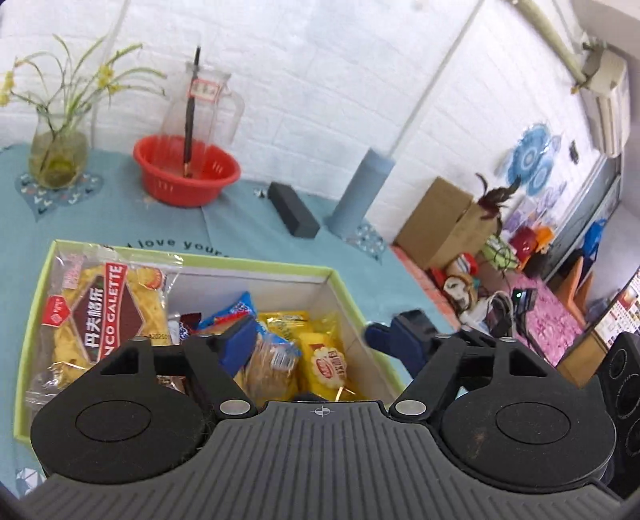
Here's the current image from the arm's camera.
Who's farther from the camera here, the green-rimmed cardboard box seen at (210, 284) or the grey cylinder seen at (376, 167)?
The grey cylinder.
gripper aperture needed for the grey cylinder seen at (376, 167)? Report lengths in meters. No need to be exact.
About 0.06 meters.
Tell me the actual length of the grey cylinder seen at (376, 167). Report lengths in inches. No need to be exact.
About 7 inches.
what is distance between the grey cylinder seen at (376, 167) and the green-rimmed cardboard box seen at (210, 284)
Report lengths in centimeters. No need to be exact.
About 39 centimeters.
